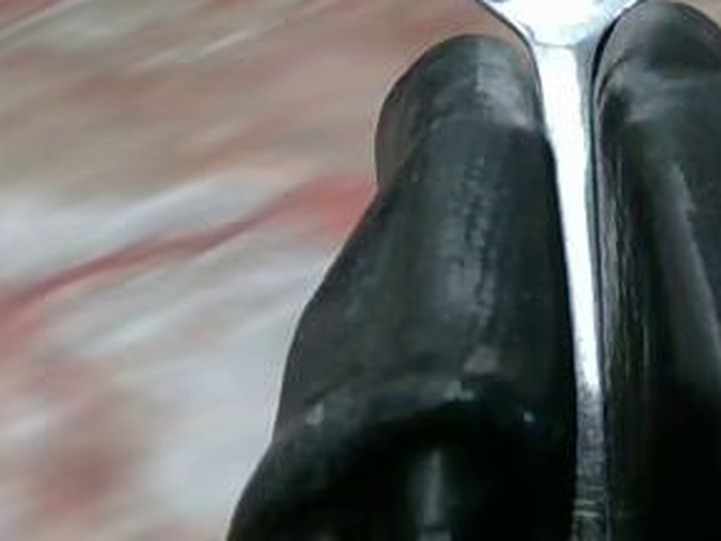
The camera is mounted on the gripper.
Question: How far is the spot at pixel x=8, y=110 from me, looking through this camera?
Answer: 47.4 centimeters

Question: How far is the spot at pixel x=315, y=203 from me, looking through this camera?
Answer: 36.8 centimeters

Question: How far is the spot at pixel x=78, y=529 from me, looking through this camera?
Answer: 26.3 centimeters

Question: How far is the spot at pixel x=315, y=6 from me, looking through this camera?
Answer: 53.5 centimeters

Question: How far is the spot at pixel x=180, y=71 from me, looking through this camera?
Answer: 48.6 centimeters

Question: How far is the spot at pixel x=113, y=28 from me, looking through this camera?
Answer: 54.7 centimeters

